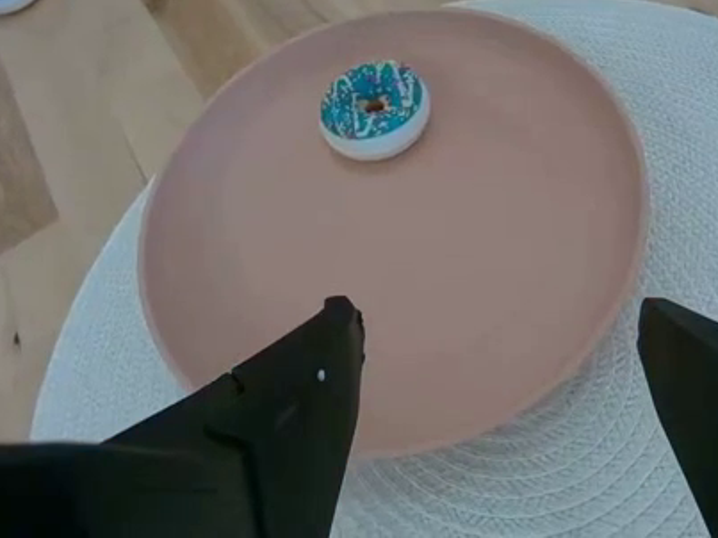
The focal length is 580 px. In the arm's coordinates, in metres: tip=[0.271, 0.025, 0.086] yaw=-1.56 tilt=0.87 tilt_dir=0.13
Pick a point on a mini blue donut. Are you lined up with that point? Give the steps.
Mini blue donut: at (375, 105)
Going straight down, the gripper lands at: (510, 403)
Offset right in the picture ≈ -0.052 m
Offset up in the picture ≈ 0.128 m
Picture right, in the arm's axes = (cos(yaw), sin(yaw)) = (cos(-1.56), sin(-1.56)) = (0.011, -1.000)
Picture up, in the arm's axes = (-sin(yaw), cos(yaw)) = (1.000, 0.011)
Move = offset right * picture right + offset up * picture up = -0.052 * (0.011, -1.000) + 0.128 * (1.000, 0.011) = (0.127, 0.053) m
New position = tip + move = (0.271, 0.025) + (0.127, 0.053) = (0.398, 0.078) m
Distance to move = sqrt(0.127^2 + 0.053^2) = 0.138 m
Lined up (within 0.02 m)? 0.138 >= 0.02, so no
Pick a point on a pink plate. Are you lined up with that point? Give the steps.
Pink plate: at (464, 255)
Going straight down, the gripper lands at: (510, 403)
Offset right in the picture ≈ -0.015 m
Offset up in the picture ≈ 0.061 m
Picture right, in the arm's axes = (cos(yaw), sin(yaw)) = (cos(-1.56), sin(-1.56)) = (0.011, -1.000)
Picture up, in the arm's axes = (-sin(yaw), cos(yaw)) = (1.000, 0.011)
Move = offset right * picture right + offset up * picture up = -0.015 * (0.011, -1.000) + 0.061 * (1.000, 0.011) = (0.061, 0.016) m
New position = tip + move = (0.271, 0.025) + (0.061, 0.016) = (0.332, 0.041) m
Distance to move = sqrt(0.061^2 + 0.016^2) = 0.063 m
Lined up (within 0.02 m)? 0.063 >= 0.02, so no
